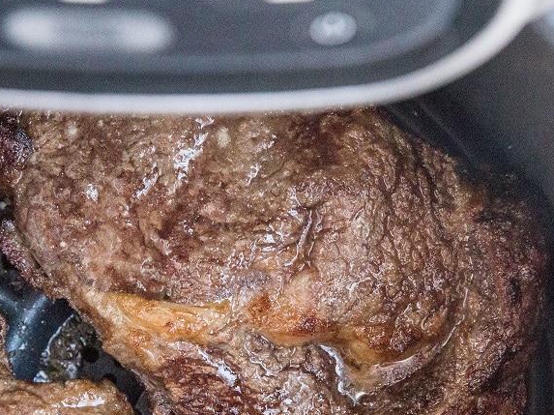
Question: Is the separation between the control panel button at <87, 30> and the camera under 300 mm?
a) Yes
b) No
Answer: a) Yes

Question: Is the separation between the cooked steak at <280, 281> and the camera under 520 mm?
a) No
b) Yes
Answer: b) Yes

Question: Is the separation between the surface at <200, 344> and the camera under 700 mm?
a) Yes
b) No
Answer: a) Yes

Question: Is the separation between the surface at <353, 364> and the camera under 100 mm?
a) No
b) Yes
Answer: a) No

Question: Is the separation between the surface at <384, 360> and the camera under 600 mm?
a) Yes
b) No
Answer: a) Yes

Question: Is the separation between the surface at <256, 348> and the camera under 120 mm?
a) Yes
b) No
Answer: b) No

